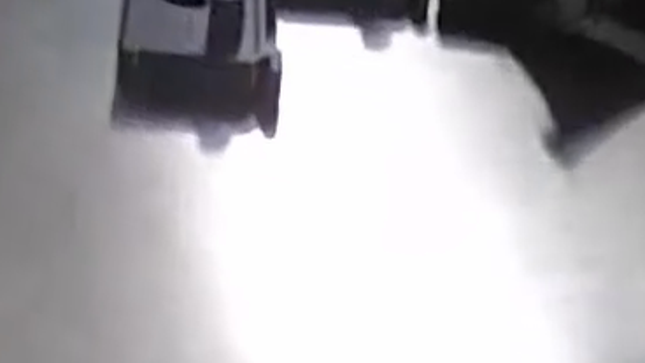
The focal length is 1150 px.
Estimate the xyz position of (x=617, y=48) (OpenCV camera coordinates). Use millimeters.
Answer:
(123, -56, 488)

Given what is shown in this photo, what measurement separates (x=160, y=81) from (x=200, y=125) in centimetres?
2.6

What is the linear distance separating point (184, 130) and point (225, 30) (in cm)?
4.5

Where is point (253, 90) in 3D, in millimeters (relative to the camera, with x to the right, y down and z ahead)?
(-28, -37, 466)

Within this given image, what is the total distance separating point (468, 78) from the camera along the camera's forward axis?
1.705 feet

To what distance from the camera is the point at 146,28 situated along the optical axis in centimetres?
47.3

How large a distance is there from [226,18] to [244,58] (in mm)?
18

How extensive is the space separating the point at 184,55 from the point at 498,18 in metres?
0.14

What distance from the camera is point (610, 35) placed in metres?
0.48

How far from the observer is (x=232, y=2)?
46.7cm

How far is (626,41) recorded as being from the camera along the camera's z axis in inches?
19.13

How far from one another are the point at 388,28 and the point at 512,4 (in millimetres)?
57

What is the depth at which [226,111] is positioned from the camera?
1.523 feet

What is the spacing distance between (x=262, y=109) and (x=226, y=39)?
0.03 metres

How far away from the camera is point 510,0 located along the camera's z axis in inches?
19.94

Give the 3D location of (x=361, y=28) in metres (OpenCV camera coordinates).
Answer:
(0.018, -0.071, 0.532)

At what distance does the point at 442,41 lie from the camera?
20.72 inches

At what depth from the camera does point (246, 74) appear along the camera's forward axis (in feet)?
1.53
